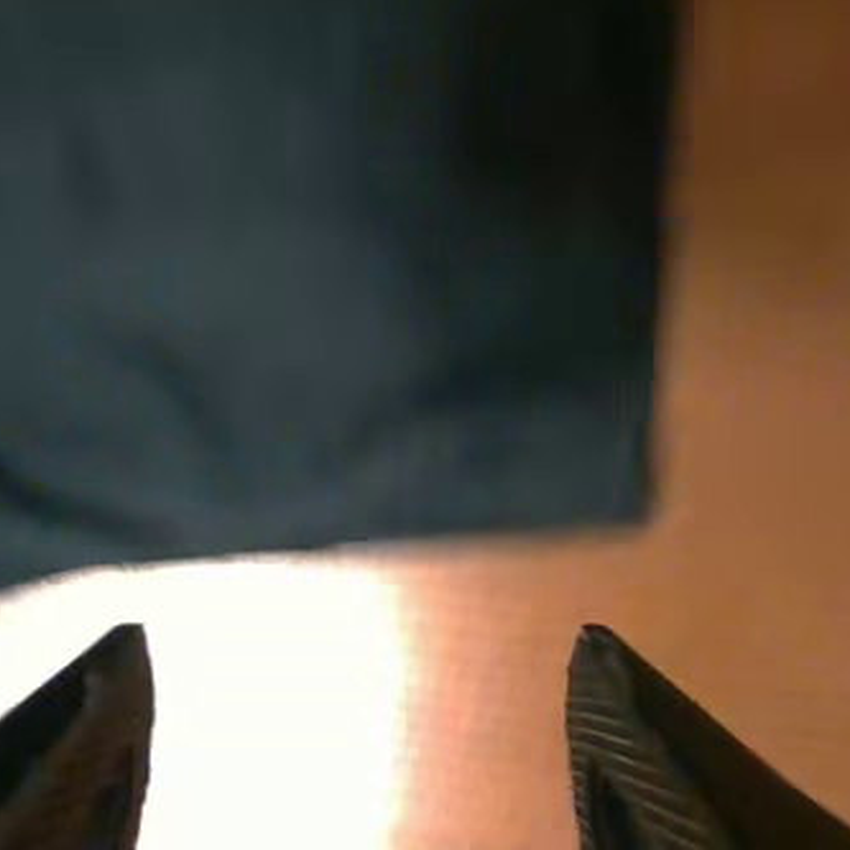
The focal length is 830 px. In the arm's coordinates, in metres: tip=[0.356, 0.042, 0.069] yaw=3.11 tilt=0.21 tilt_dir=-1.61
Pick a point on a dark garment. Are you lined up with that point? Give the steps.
Dark garment: at (103, 246)
Where the gripper would land: (361, 464)
Error right in the picture: about -0.052 m
Error up in the picture: about 0.045 m
Picture right, in the arm's axes = (cos(yaw), sin(yaw)) = (cos(3.11), sin(3.11)) = (-1.000, 0.032)
Picture up, in the arm's axes = (-sin(yaw), cos(yaw)) = (-0.032, -1.000)
Move = error right * picture right + error up * picture up = -0.052 * (-1.000, 0.032) + 0.045 * (-0.032, -1.000) = (0.051, -0.047) m
Target = tip + move = (0.356, 0.042) + (0.051, -0.047) = (0.407, -0.005) m
Distance to move = sqrt(0.051^2 + (-0.047)^2) = 0.069 m
Lined up (within 0.02 m)? 0.069 >= 0.02, so no
